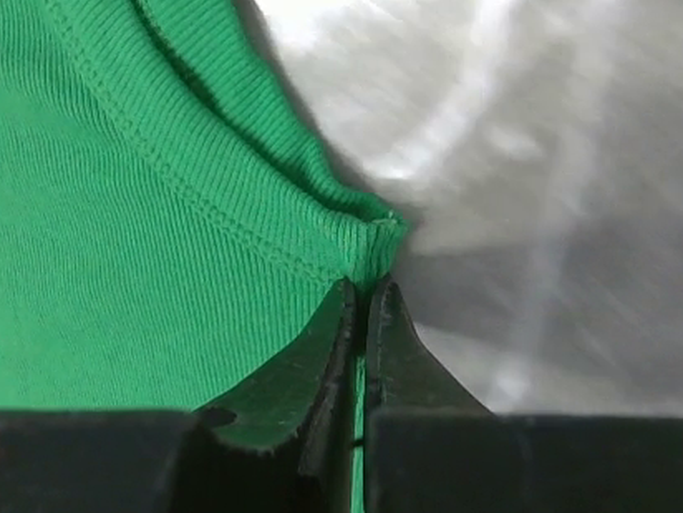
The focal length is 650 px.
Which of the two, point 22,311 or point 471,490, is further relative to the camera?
point 22,311

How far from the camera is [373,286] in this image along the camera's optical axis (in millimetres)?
141

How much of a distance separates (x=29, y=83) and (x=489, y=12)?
118mm

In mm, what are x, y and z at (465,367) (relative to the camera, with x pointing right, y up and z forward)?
(29, -26, 152)

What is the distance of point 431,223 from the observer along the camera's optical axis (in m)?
0.14

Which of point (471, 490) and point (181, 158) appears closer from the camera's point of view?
point (471, 490)

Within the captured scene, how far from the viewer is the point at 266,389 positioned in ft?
0.28

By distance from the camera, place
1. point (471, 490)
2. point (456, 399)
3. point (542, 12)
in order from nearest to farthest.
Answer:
point (471, 490) < point (456, 399) < point (542, 12)

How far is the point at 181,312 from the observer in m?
0.18

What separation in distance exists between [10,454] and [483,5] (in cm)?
10.9

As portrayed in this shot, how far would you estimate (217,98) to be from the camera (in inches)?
5.81

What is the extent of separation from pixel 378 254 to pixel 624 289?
51 mm

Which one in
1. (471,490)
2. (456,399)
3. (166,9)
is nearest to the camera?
(471,490)

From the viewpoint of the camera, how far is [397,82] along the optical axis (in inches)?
5.13

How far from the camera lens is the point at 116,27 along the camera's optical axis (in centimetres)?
14.9

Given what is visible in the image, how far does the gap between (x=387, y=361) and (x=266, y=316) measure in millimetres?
73

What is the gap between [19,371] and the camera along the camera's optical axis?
0.23m

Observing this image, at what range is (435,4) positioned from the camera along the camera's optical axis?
0.396 ft

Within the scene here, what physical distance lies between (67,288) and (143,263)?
34 millimetres

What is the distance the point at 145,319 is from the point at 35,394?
68 mm

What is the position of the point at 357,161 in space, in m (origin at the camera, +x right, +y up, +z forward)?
(0.004, 0.021, 0.142)

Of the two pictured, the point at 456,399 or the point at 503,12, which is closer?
the point at 456,399

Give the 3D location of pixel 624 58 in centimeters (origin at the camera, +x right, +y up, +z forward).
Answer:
(5.0, 3.5, 11.0)
